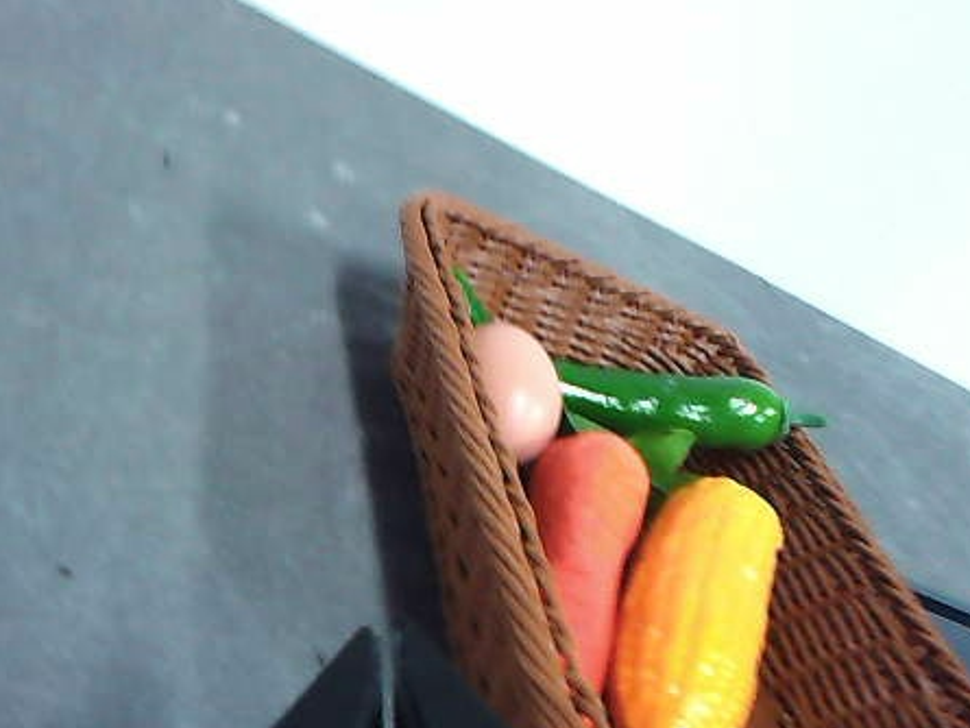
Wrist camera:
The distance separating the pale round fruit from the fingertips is 0.242 m.
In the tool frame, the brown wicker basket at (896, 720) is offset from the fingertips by 0.170 m to the right, 0.143 m down and 0.174 m forward.
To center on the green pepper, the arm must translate right.
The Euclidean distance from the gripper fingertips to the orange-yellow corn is 0.194 m.
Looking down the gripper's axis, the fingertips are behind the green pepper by 0.287 m.
